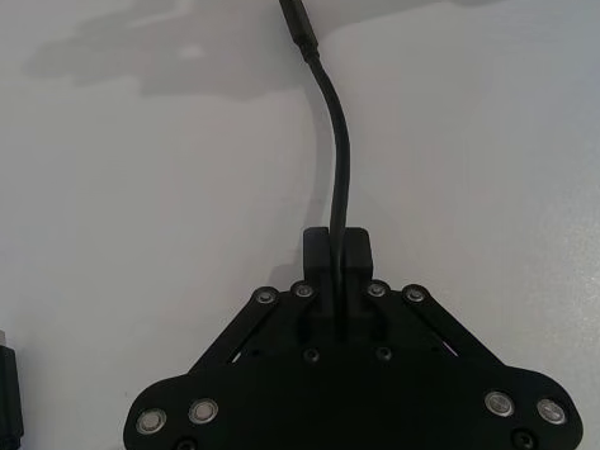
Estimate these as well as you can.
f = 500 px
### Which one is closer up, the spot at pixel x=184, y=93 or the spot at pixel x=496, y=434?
the spot at pixel x=496, y=434

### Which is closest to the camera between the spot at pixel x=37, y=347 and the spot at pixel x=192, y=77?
the spot at pixel x=37, y=347

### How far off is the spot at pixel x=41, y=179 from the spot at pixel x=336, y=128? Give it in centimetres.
13.4 cm

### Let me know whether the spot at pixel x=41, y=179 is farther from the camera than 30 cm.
no

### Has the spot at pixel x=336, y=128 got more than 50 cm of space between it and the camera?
no

